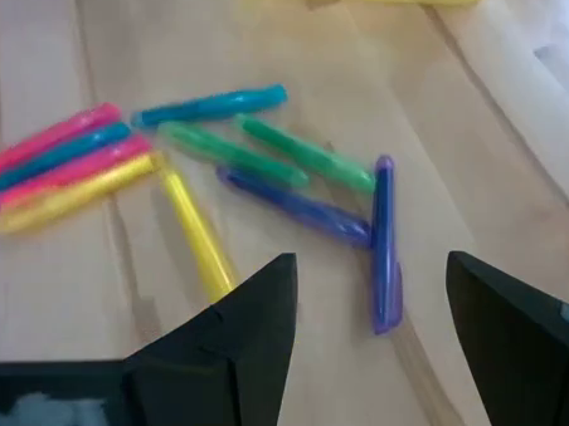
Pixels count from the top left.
Query: Would shifting the gripper slightly rightward, as seen by the camera, bring it nearer to the yellow marker at <20, 218>?
Result: no
Query: Which of the yellow marker at <20, 218> or the purple marker at <387, 275> would a right-to-left scan of the image pass over second?
Result: the yellow marker
